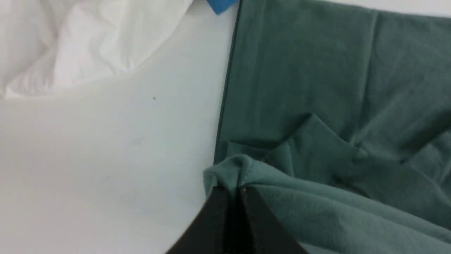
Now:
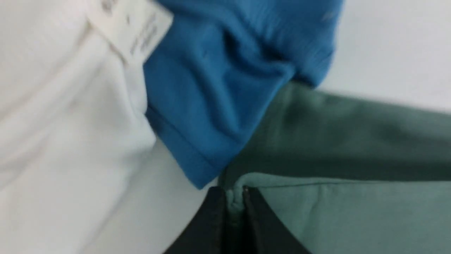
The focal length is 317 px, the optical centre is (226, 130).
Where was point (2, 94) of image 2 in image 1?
out of view
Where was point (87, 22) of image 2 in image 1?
out of view
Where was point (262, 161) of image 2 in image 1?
[252, 12]
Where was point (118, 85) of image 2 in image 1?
out of view
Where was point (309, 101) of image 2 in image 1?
out of view
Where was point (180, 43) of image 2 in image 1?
out of view
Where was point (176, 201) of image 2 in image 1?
[207, 33]
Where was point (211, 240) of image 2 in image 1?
on the gripper
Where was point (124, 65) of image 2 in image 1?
out of view
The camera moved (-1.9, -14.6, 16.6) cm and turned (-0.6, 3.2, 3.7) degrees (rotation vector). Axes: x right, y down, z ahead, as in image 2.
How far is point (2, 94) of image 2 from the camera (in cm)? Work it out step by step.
In image 1: out of view, so can't triangulate
Depth by eye ≈ 10.5 cm
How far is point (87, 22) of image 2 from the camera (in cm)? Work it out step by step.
In image 1: out of view, so can't triangulate
Depth by eye ≈ 10.6 cm
